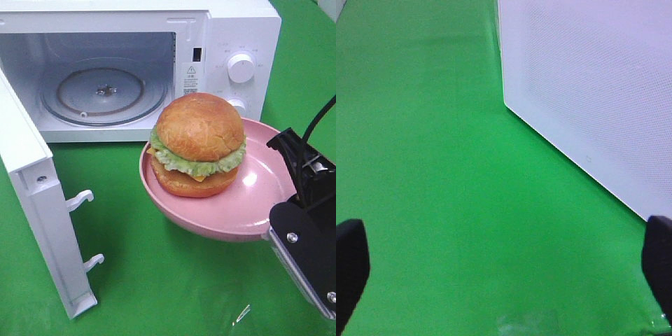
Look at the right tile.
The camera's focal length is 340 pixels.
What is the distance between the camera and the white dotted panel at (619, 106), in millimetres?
roughly 340 millimetres
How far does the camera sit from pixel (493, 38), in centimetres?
roughly 67.1 centimetres
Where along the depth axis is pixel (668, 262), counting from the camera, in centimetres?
roughly 10.7 centimetres
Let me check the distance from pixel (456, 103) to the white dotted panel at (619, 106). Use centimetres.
roughly 29.5 centimetres
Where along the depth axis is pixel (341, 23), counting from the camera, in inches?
roughly 29.3 inches
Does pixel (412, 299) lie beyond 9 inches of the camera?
yes
